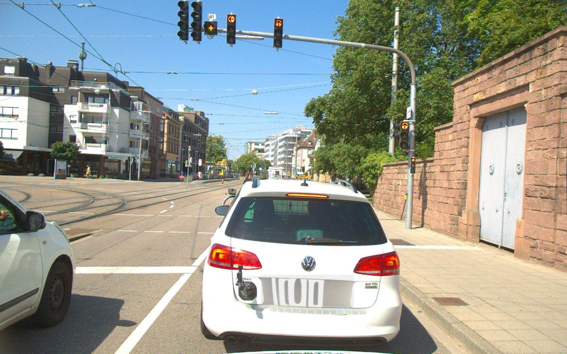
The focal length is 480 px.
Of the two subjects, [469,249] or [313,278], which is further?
[469,249]

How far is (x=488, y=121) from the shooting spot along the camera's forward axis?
11365mm

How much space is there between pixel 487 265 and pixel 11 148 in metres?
66.7

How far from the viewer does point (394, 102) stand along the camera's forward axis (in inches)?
953

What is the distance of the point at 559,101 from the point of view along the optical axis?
801 cm

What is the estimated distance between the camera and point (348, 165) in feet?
130

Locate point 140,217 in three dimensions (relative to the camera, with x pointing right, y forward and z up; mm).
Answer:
(-4909, 15836, -1368)

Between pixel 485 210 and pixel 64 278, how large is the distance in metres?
9.58

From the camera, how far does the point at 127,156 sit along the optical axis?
70.7 meters

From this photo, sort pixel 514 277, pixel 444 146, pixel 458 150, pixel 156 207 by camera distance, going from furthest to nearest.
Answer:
pixel 156 207
pixel 444 146
pixel 458 150
pixel 514 277

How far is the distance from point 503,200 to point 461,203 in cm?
165

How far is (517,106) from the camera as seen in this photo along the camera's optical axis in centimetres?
983

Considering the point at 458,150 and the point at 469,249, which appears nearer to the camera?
the point at 469,249

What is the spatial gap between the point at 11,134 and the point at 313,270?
70.9 m

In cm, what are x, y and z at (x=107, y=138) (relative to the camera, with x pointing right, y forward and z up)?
(-2855, 7512, 530)

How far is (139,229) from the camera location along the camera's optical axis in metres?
12.4

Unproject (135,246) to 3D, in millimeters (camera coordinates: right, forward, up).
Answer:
(-3125, 9733, -1402)

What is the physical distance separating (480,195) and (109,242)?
28.4ft

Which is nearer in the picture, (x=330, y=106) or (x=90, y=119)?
(x=330, y=106)

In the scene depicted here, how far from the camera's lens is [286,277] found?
11.3 feet

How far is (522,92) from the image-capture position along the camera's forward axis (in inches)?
372

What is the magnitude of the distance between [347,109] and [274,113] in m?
32.7

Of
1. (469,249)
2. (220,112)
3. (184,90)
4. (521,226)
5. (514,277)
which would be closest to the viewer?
(514,277)
